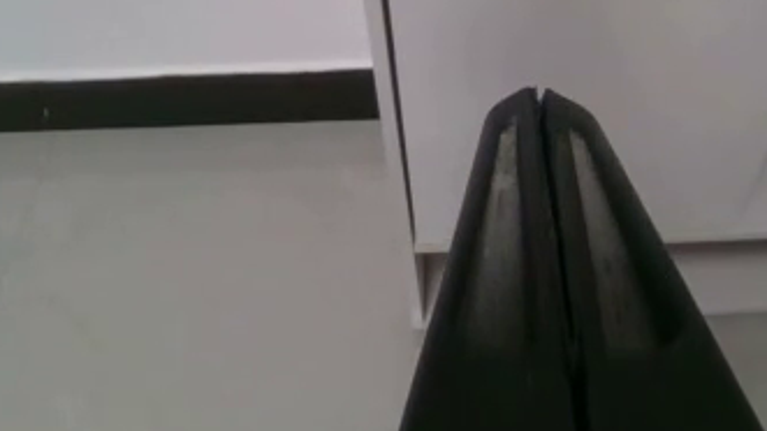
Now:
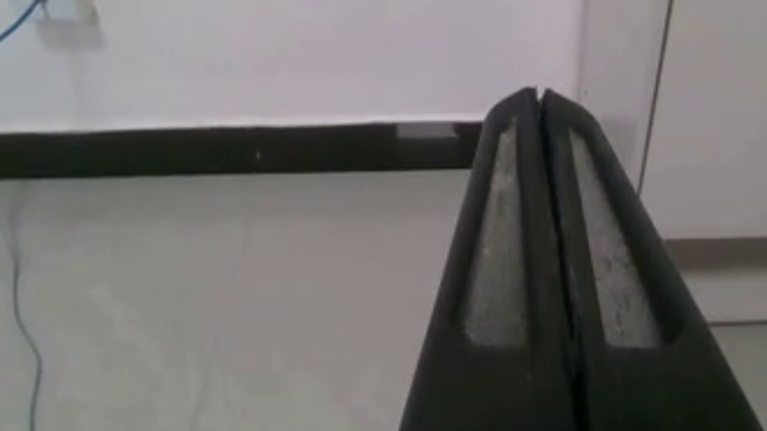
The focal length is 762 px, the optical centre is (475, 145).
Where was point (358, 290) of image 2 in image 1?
[137, 280]
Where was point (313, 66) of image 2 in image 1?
[76, 14]
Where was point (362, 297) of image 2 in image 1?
[141, 288]
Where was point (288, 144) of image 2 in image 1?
[69, 102]
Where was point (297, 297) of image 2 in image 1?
[67, 288]
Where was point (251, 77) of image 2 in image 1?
[4, 28]
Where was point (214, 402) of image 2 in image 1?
out of view
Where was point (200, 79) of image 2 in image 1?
out of view
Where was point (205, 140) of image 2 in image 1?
out of view
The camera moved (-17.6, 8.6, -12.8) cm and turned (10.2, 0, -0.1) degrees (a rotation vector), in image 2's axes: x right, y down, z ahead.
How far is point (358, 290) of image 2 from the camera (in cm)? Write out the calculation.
Same point in image 1: (137, 280)
Lens distortion: small
With the camera's turn undone = (137, 280) rotated by (-10.2, 0, 0.1) degrees = (120, 425)
Parallax in x = 120 − 358 = -238 px
Pixels from centre = 120 − 475 = -355 px
Depth = (focal length × move right − pixels from centre × move ahead) ÷ parallax = (762 × (-17.6) − (-355) × (-12.8)) ÷ (-238) = (-13411.2 − 4544) ÷ (-238) = -17955.2 ÷ (-238) = 75.4 cm
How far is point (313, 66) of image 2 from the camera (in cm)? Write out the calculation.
Same point in image 1: (76, 14)
Lens distortion: small
With the camera's turn undone = (76, 14) rotated by (-10.2, 0, 0.1) degrees = (82, 150)
Parallax in x = 82 − 313 = -231 px
Pixels from centre = 82 − 475 = -393 px
Depth = (focal length × move right − pixels from centre × move ahead) ÷ parallax = (762 × (-17.6) − (-393) × (-12.8)) ÷ (-231) = (-13411.2 − 5030.4) ÷ (-231) = -18441.6 ÷ (-231) = 79.8 cm
